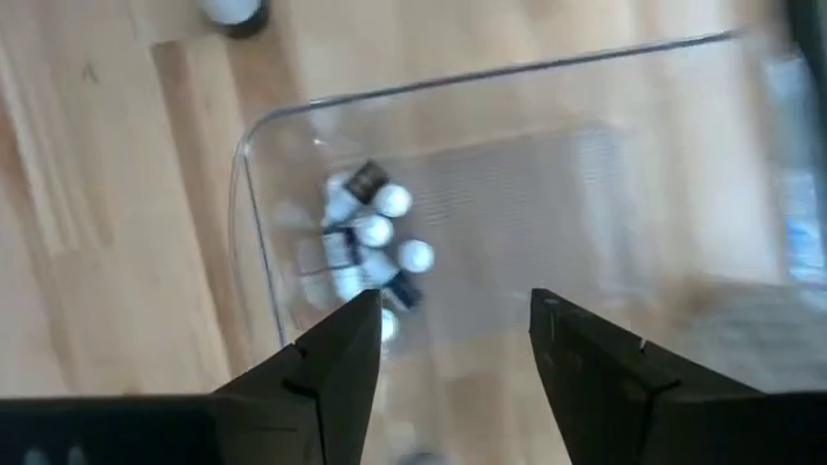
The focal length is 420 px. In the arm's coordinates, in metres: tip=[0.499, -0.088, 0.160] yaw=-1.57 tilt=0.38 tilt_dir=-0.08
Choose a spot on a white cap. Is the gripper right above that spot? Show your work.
White cap: pixel (415, 258)
Where the gripper would land: (426, 268)
Gap right in the image ~ -0.007 m
Gap up in the image ~ 0.007 m
Image right, in the arm's axes = (cos(yaw), sin(yaw)) = (cos(-1.57), sin(-1.57)) = (0.001, -1.000)
Image up, in the arm's axes = (-sin(yaw), cos(yaw)) = (1.000, 0.001)
Move = gap right * image right + gap up * image up = -0.007 * (0.001, -1.000) + 0.007 * (1.000, 0.001) = (0.007, 0.007) m
Goal = tip + move = (0.499, -0.088) + (0.007, 0.007) = (0.506, -0.081) m
Distance to move = sqrt(0.007**2 + 0.007**2) = 0.010 m
Lined up (within 0.02 m)? 0.010 < 0.02, so yes
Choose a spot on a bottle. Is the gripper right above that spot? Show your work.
Bottle: pixel (242, 26)
Where the gripper would land: (426, 268)
Gap right in the image ~ -0.113 m
Gap up in the image ~ 0.147 m
Image right, in the arm's axes = (cos(yaw), sin(yaw)) = (cos(-1.57), sin(-1.57)) = (0.001, -1.000)
Image up, in the arm's axes = (-sin(yaw), cos(yaw)) = (1.000, 0.001)
Move = gap right * image right + gap up * image up = -0.113 * (0.001, -1.000) + 0.147 * (1.000, 0.001) = (0.147, 0.113) m
Goal = tip + move = (0.499, -0.088) + (0.147, 0.113) = (0.646, 0.025) m
Distance to move = sqrt(0.147**2 + 0.113**2) = 0.185 m
Lined up (within 0.02 m)? 0.185 >= 0.02, so no
